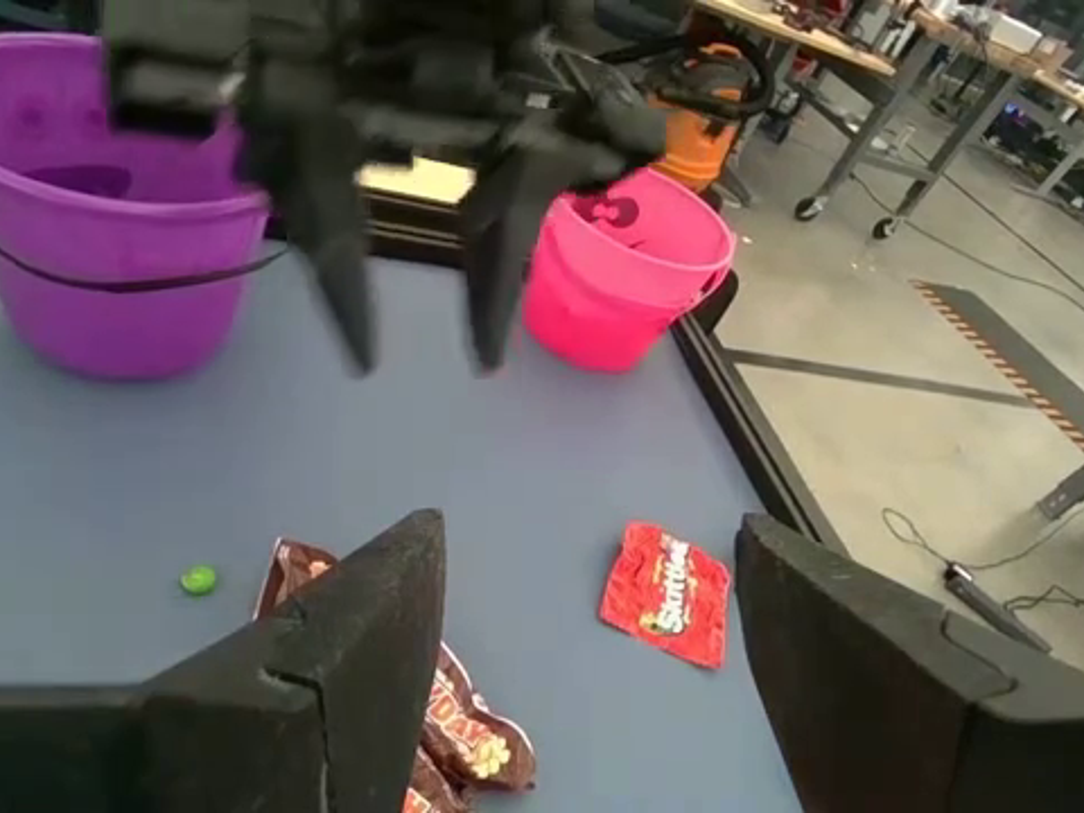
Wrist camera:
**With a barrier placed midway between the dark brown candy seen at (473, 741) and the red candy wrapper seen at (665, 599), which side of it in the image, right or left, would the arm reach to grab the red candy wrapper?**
right

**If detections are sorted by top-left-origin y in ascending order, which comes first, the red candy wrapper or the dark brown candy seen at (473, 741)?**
the red candy wrapper

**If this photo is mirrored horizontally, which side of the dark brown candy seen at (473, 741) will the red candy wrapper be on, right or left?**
left

